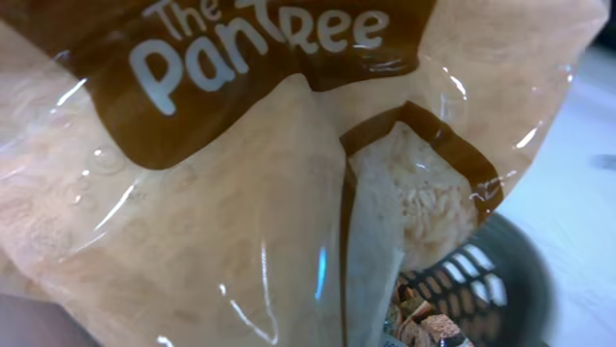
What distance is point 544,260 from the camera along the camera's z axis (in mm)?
301

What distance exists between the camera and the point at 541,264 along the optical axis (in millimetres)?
295
